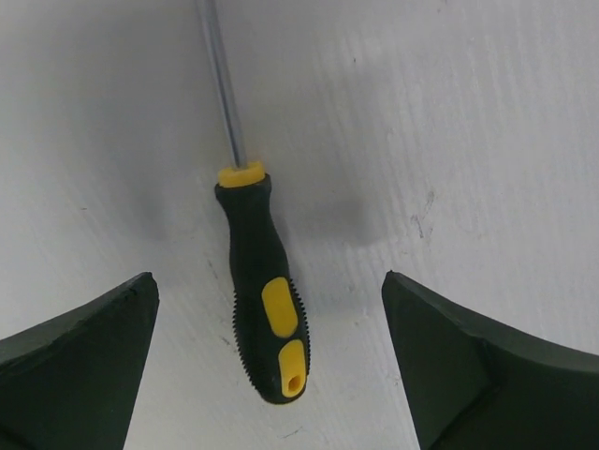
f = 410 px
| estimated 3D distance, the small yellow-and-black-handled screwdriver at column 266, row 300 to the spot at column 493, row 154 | 4 in |
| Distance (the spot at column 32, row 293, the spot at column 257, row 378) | 4 in |
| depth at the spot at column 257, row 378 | 6 in |
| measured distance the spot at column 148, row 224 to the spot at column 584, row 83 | 7 in |
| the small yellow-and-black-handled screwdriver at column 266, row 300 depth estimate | 6 in |
